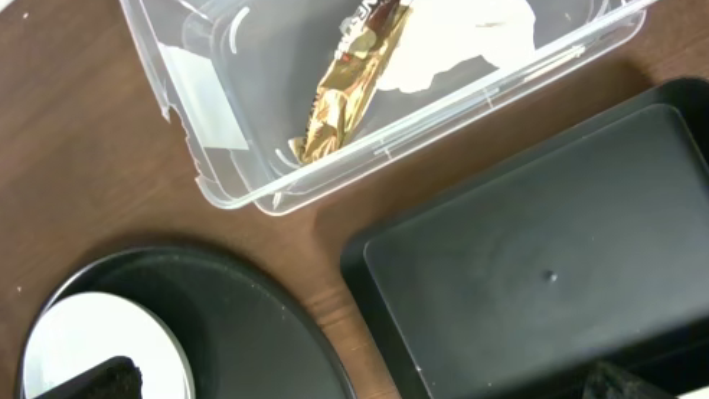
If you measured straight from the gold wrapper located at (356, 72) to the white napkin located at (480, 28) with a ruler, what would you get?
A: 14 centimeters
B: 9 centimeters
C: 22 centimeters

B: 9 centimeters

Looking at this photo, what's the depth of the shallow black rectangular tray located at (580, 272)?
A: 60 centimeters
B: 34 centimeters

B: 34 centimeters

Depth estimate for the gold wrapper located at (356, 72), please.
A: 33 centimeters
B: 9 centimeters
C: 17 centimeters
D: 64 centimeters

A: 33 centimeters

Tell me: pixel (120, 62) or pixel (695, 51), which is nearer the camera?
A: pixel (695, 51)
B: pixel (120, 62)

A: pixel (695, 51)

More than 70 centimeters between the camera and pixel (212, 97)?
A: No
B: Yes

A: No

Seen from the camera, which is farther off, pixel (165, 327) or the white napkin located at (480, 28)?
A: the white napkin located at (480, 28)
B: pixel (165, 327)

B: pixel (165, 327)

